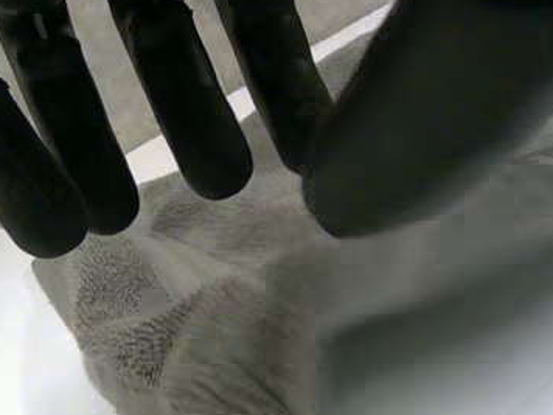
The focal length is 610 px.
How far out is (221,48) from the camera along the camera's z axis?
693 millimetres

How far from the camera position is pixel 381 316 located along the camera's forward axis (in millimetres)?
239

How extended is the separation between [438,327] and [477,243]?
5.1cm

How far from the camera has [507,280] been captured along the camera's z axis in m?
0.230

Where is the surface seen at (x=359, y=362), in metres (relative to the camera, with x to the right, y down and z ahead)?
(0.029, 0.056, 0.219)

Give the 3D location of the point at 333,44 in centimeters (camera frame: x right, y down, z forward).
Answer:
(6.3, -18.5, 71.5)

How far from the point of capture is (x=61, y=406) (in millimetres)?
270

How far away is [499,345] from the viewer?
0.204m

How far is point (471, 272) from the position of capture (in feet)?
0.796

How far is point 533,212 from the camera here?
0.259 meters

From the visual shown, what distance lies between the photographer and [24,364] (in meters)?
0.321

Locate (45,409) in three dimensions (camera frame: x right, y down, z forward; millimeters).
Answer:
(-108, 95, 272)

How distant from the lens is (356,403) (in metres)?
0.203
